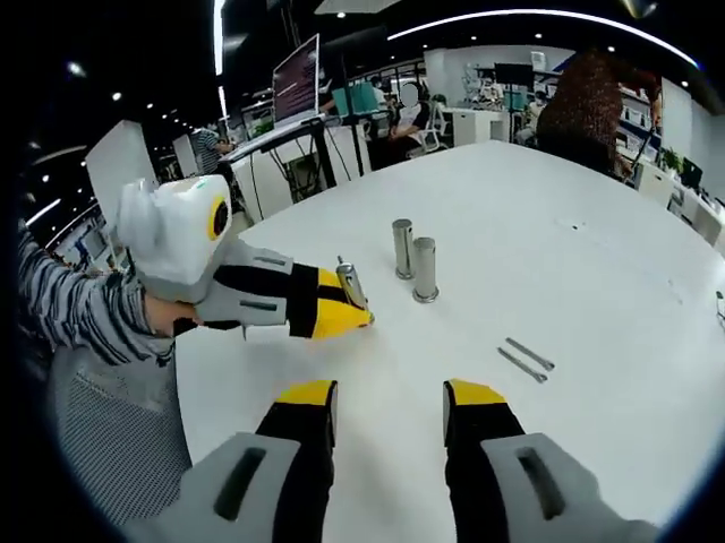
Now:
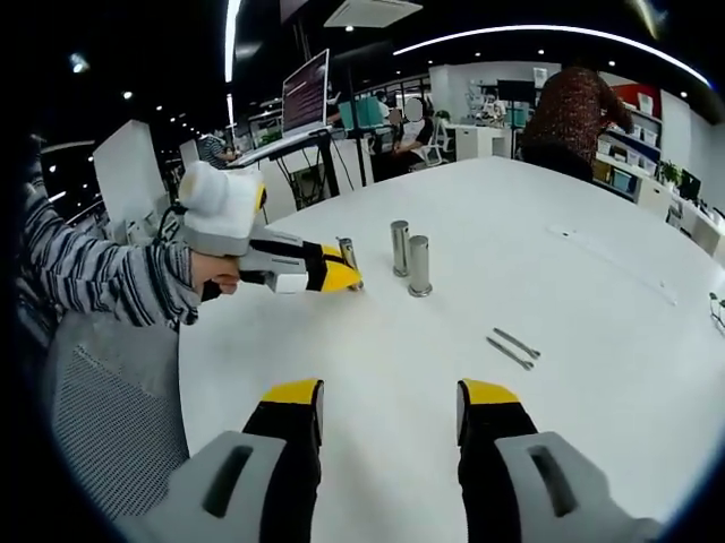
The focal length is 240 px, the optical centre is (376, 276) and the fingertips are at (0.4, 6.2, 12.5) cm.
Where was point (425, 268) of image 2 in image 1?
[431, 273]
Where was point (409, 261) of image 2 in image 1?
[413, 263]
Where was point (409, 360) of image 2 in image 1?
[416, 375]
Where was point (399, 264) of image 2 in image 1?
[402, 265]
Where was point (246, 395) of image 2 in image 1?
[249, 411]
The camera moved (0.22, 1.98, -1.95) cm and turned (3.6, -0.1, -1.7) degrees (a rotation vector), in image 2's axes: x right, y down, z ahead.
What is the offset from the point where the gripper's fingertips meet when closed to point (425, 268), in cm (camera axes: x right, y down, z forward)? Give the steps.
Match in image 1: (431, 273)
Lens distortion: small
With the camera's turn undone = (431, 273) rotated by (-3.6, 0.1, 1.7) degrees = (431, 290)
Parallax in y = 290 - 268 = 22 px
Pixels from centre = 290 - 276 = 14 px
Depth = (focal length × move down - pixels from centre × move ahead) / parallax = (240 × 1.98 - 14 × (-1.95)) / 22 = (475.2 - (-27.3)) / 22 = 502.5 / 22 = 22.8 cm
Right of the camera = (x - centre x) × depth / focal length = (425 - 376) × 22.8 / 240 = 4.7 cm
Down from the camera = (y - centre y) × depth / focal length = (268 - 276) × 22.8 / 240 = -0.8 cm
Offset = (right, down, depth) - fingertips = (4.7, -0.8, 22.8) - (0.4, 6.2, 12.5) = (4.3, -7.0, 10.3) cm
Between the fingers? no
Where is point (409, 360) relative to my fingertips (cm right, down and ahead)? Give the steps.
Match in image 1: (416, 375)
Lens distortion: too large to triangulate
Depth by eye ≈ 19.4 cm
Right of the camera ≈ 2.8 cm
Down from the camera ≈ 7.1 cm
Offset = (right, down, depth) - fingertips = (2.8, 7.1, 19.4) - (0.4, 6.2, 12.5) = (2.4, 0.9, 6.9) cm
Between the fingers? no
